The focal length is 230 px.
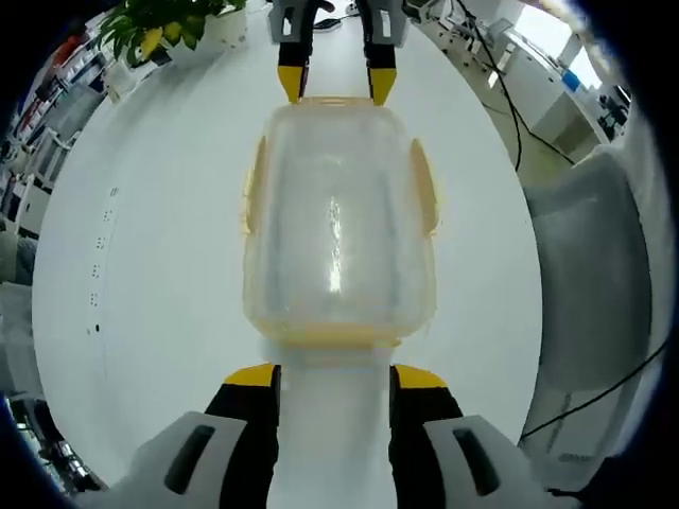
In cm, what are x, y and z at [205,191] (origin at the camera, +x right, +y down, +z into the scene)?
(-14.4, -7.9, 20.9)

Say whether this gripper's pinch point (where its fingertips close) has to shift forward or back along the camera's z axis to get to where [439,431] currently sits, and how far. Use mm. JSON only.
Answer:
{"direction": "back", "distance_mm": 70}

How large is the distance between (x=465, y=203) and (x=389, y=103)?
0.167m

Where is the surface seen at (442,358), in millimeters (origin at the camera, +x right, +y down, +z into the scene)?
(99, 89, 178)

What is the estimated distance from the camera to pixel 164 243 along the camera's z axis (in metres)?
0.197

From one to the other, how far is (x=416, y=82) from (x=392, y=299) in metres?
0.341

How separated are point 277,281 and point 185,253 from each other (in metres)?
0.114

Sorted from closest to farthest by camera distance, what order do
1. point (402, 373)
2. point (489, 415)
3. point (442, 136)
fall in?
point (402, 373) < point (489, 415) < point (442, 136)

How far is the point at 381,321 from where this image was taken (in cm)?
17.0

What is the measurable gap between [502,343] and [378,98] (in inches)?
10.41

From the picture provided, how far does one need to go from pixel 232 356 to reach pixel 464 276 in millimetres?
231

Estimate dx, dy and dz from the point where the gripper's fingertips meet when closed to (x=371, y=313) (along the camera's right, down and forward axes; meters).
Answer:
(0.030, -0.011, 0.047)

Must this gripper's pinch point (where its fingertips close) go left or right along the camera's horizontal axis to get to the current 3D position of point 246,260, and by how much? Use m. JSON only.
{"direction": "left", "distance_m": 0.079}

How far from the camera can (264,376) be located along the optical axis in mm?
87

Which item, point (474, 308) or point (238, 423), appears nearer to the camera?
point (238, 423)

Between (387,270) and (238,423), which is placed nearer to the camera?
(238,423)

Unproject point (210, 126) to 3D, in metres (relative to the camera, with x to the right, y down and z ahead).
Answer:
(-0.173, -0.187, 0.231)

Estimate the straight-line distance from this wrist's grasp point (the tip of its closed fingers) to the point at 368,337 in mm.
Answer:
57

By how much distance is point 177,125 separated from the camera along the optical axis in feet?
0.774

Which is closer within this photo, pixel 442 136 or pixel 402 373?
pixel 402 373

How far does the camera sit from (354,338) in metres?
0.173

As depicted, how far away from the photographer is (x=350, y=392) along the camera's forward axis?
17.3 cm

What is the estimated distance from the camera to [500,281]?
192mm

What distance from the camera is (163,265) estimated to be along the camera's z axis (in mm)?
192

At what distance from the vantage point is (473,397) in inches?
6.66

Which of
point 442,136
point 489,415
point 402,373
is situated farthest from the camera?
point 442,136

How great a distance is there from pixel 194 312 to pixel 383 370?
0.185m
